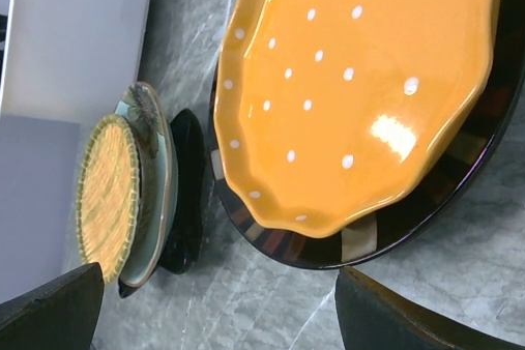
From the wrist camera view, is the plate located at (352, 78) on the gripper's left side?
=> Nope
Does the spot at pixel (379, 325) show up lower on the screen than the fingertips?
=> Yep.
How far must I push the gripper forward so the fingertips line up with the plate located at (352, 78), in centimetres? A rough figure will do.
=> Something like 12 centimetres.
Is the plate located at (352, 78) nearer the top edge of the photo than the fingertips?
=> Yep.
